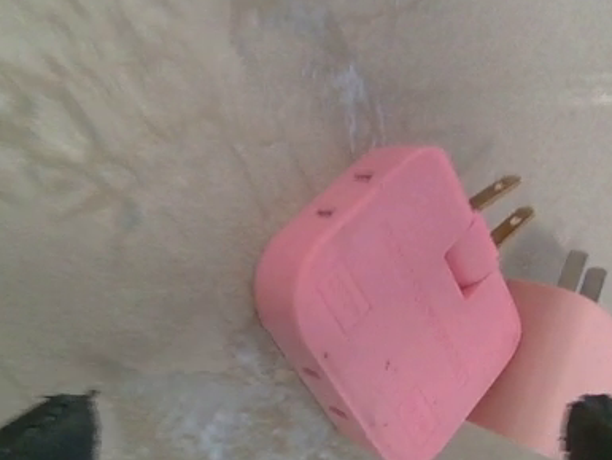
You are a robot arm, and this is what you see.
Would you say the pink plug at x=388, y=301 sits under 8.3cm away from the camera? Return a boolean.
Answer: false
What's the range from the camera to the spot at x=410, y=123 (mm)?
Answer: 154mm
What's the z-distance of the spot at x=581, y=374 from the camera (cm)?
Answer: 16.3cm
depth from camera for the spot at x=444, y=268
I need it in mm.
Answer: 142mm
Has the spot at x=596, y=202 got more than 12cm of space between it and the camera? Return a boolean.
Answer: true
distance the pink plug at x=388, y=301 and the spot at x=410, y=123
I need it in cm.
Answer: 4.7cm
